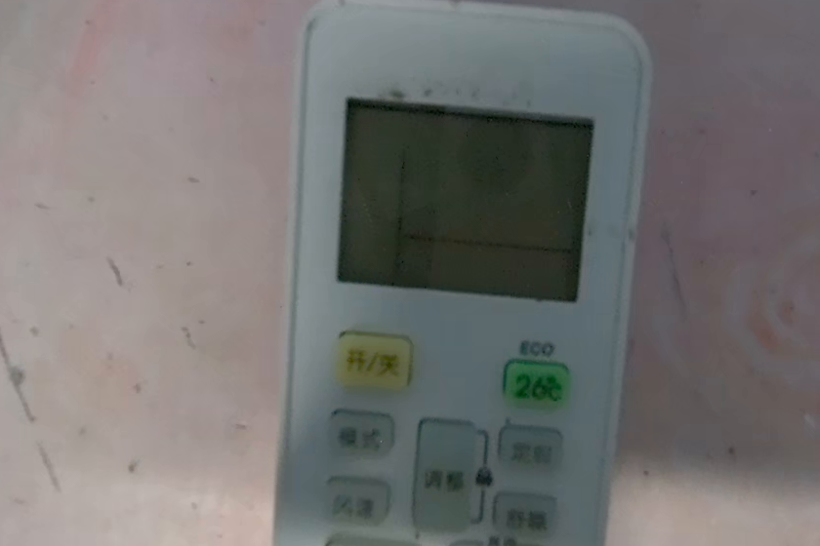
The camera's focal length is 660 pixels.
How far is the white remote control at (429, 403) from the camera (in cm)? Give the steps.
Physical span ~ 5.4 cm
Endpoints: (286, 394), (618, 416)
Span in the image = sqrt((618 - 286)**2 + (416 - 394)**2) = 333 px
Depth = focal length * physical span / span in the image = 660 * 5.4 / 333 = 10.7 cm
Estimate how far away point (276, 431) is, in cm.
12.4
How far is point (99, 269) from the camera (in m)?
0.121
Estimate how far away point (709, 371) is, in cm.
12.2
